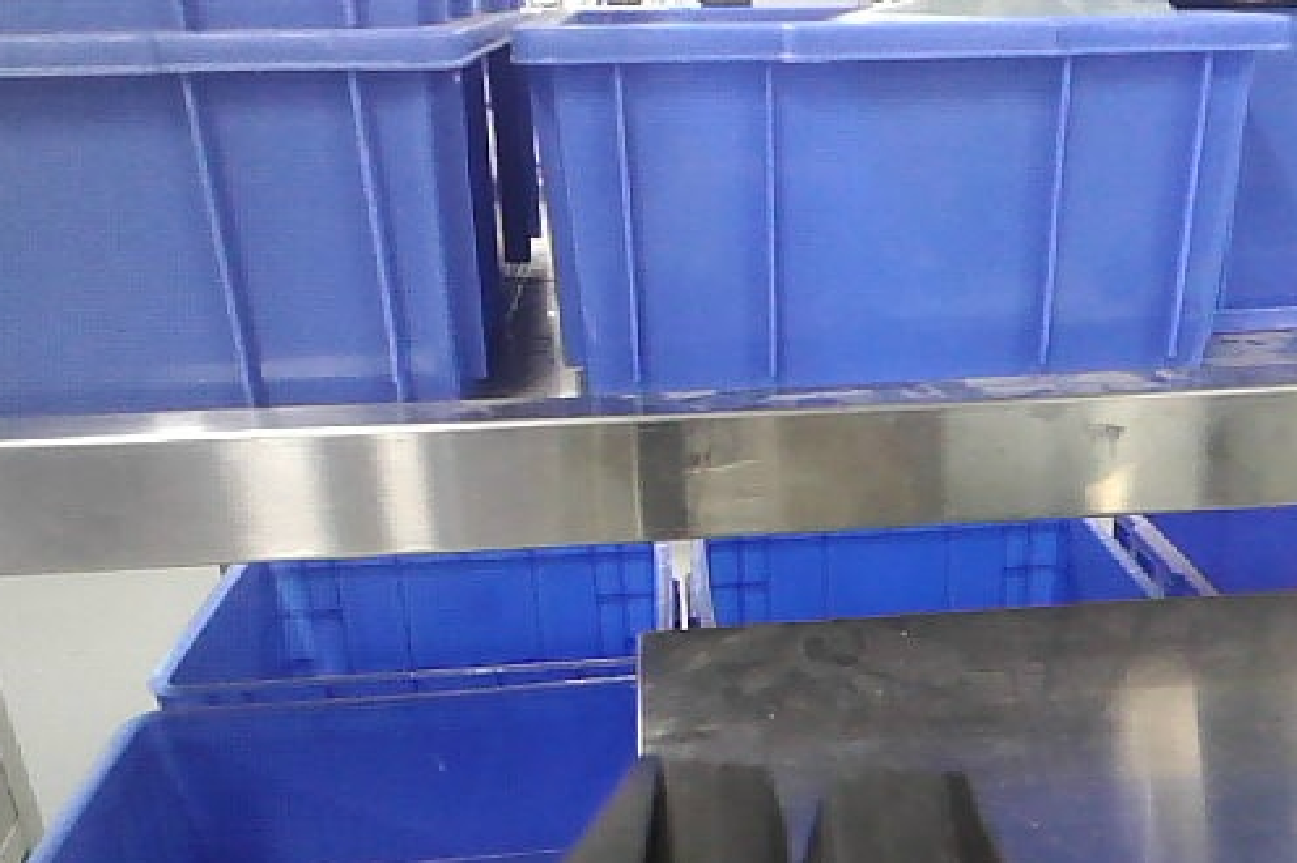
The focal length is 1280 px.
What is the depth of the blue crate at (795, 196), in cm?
61.5
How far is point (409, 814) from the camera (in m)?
1.128
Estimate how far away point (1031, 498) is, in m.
0.589
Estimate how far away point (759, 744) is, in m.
0.509
